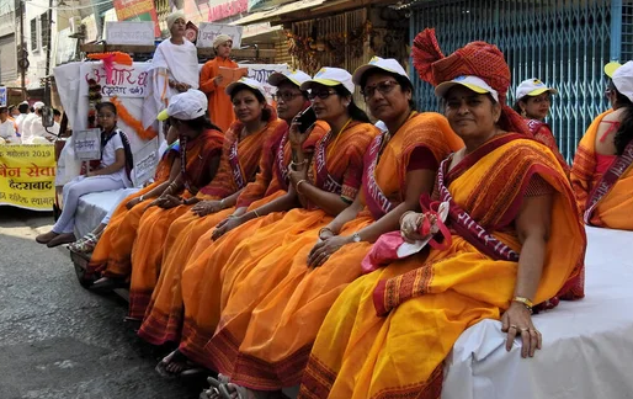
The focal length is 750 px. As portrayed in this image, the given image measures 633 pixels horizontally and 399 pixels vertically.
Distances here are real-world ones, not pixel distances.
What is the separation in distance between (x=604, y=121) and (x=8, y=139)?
13.5m

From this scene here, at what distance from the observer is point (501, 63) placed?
112 inches

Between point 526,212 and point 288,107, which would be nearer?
point 526,212

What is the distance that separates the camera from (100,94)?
8.03 metres

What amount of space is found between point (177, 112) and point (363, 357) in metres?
3.53

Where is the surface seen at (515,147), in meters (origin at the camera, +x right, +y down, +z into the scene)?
(0.73, -0.19, 2.76)

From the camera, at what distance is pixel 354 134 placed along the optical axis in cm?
404

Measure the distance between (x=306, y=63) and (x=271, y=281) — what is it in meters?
9.66

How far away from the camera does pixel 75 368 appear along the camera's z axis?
4.69m

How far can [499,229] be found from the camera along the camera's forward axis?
2.78 m

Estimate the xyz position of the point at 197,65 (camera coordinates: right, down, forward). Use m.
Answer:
(-1.37, -1.54, 8.72)

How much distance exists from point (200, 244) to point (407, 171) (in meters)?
1.47

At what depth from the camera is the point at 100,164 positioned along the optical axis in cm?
771

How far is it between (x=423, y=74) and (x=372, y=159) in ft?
2.20

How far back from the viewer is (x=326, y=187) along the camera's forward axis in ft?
13.6

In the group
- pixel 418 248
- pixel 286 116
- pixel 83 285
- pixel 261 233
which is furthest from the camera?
pixel 83 285

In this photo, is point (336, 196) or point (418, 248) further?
point (336, 196)

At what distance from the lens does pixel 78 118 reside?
8.00m

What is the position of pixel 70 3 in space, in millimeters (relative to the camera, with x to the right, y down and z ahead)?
(-9913, -7924, 30514)

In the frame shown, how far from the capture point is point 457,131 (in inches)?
114

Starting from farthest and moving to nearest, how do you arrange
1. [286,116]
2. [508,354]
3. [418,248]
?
[286,116] → [418,248] → [508,354]

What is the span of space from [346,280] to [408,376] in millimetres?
834
